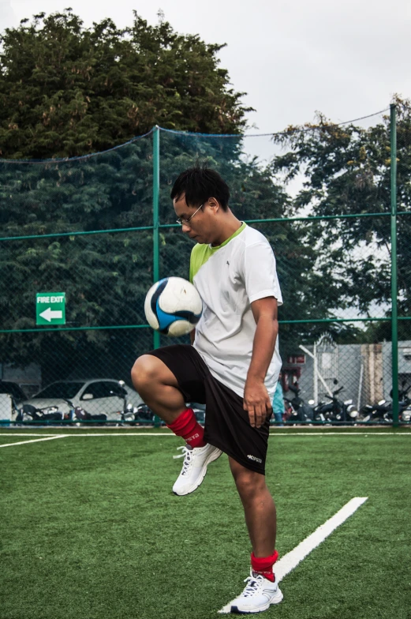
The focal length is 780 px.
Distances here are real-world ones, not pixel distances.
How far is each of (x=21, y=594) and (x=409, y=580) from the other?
5.13ft

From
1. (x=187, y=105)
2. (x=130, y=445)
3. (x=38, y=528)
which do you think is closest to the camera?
(x=38, y=528)

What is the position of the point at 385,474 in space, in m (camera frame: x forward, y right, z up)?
(6.16, 1.42, -1.30)

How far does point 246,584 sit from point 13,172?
10.4 meters

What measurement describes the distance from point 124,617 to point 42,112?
18810 mm

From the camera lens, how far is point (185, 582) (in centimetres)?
325

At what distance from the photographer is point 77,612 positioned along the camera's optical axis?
2.86 m

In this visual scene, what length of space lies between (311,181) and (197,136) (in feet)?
5.96

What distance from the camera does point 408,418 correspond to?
10133 mm

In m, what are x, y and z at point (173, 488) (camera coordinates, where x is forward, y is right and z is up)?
(3.20, -0.13, -0.73)

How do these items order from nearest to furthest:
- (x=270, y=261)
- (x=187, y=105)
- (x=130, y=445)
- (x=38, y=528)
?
(x=270, y=261), (x=38, y=528), (x=130, y=445), (x=187, y=105)

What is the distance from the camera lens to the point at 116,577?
335 cm

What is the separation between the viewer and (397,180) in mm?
10242

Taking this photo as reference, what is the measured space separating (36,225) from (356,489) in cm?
854

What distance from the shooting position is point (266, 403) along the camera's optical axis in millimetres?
2893

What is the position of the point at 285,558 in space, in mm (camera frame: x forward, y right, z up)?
(3600, 367, -1148)

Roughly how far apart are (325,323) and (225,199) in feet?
24.9

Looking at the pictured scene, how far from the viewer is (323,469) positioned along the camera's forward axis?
6.48 m

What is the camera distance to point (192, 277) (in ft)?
11.1

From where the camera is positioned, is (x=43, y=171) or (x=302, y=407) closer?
(x=302, y=407)

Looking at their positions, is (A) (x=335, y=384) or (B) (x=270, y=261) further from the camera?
(A) (x=335, y=384)

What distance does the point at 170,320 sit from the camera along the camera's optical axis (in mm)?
3355

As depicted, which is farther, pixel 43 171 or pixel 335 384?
pixel 43 171
